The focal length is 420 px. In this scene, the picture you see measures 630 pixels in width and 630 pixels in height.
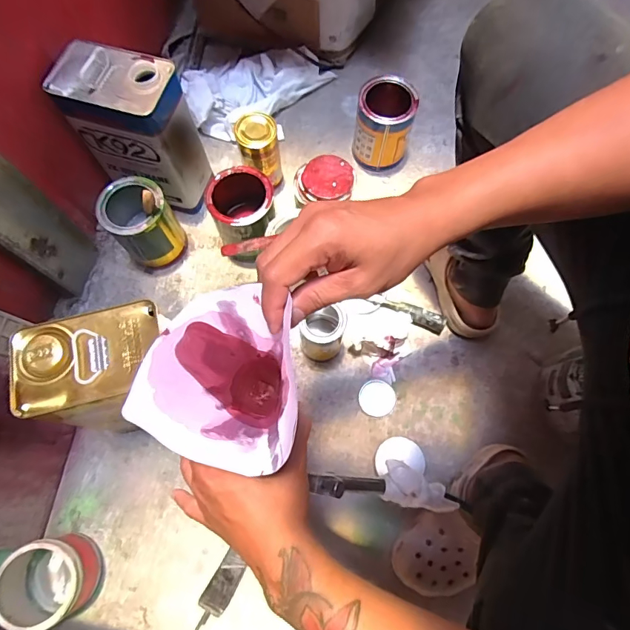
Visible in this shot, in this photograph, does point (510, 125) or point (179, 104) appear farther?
point (179, 104)

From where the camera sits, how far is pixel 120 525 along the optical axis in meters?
0.636

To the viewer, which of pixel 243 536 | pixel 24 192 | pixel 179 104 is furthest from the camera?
pixel 179 104

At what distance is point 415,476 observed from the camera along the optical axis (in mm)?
454

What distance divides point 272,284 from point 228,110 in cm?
71.3

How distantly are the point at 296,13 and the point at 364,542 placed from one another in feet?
3.132

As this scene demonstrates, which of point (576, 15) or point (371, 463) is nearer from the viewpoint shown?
point (576, 15)

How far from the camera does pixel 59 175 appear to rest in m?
0.689

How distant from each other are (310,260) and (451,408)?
0.523 m

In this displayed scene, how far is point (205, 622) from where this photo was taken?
1.972 ft

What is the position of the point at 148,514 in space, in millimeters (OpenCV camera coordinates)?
(-250, 298, 634)

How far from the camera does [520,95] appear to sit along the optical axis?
403 millimetres

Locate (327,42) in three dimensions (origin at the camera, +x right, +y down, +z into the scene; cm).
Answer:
(2.5, -56.2, 87.2)

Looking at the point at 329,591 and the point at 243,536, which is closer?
the point at 329,591

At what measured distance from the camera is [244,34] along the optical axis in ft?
2.883

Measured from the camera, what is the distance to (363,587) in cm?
27.0

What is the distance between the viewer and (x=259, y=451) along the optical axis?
286mm

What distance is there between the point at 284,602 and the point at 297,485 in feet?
0.239

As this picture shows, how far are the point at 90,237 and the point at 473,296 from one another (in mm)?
651

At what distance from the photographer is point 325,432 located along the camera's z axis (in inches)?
26.91

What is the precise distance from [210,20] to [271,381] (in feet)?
2.824

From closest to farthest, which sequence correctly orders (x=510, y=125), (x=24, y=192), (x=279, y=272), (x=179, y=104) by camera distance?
(x=279, y=272)
(x=510, y=125)
(x=24, y=192)
(x=179, y=104)

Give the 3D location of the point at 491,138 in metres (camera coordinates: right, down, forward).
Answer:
(0.183, -0.183, 0.439)
